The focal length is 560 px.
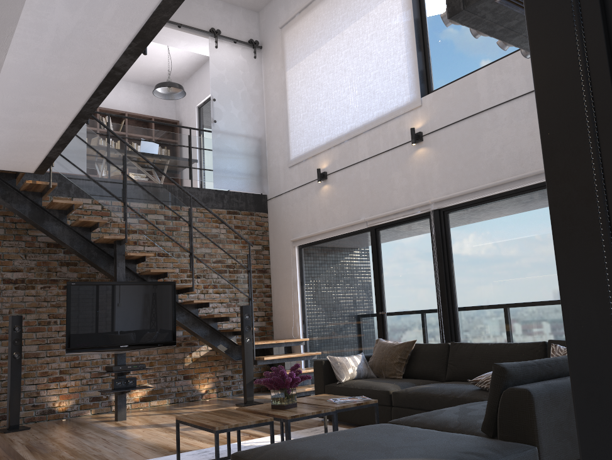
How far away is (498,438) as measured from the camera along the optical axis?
2612mm

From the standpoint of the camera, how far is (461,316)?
18.5 feet

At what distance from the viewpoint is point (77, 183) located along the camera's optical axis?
611 centimetres

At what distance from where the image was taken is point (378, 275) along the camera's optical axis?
663 centimetres

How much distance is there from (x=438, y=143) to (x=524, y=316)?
1.98m

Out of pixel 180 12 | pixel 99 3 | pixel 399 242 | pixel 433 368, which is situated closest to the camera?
pixel 99 3

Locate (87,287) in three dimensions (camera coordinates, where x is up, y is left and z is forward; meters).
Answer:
(-0.61, 2.34, 5.99)

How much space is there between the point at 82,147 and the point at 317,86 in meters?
3.22

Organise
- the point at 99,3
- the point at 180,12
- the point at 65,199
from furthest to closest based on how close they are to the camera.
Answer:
the point at 180,12, the point at 65,199, the point at 99,3

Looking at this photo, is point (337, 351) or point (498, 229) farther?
point (337, 351)

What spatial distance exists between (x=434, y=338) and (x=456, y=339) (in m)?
0.30

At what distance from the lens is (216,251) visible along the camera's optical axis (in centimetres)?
695

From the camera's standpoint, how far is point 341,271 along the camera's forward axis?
23.7 feet

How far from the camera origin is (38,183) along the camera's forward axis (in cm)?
594

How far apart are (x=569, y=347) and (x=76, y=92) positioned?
3.93 m

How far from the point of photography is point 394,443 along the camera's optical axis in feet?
8.08

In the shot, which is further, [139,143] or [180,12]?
[180,12]

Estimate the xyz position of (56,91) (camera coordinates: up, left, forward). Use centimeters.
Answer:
(99, 177, 400)

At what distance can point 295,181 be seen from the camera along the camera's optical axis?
26.5ft

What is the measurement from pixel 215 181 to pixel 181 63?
3.78 meters

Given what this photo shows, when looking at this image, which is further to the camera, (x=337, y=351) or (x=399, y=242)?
(x=337, y=351)

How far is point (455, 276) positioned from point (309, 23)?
435 centimetres

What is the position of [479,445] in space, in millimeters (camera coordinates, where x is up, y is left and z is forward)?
(-931, -753, 2398)
